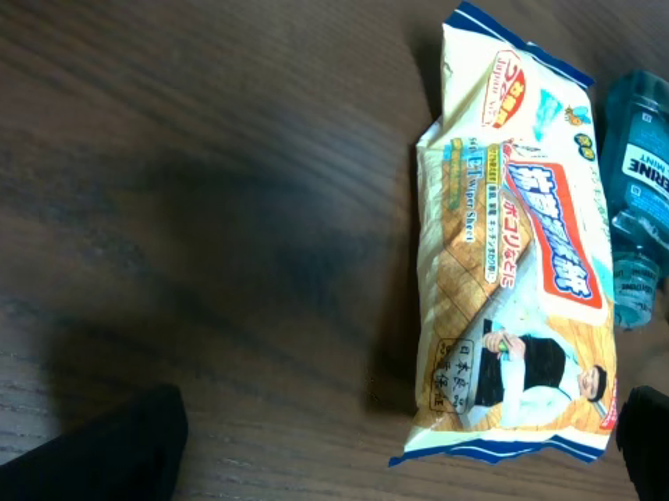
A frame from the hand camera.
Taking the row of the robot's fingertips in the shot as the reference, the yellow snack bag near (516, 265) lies above it.
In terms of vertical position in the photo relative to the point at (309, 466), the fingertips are further up.
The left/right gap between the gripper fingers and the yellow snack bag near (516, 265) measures 4.9 centimeters right.
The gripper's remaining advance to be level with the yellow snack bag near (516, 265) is 9.2 centimeters.
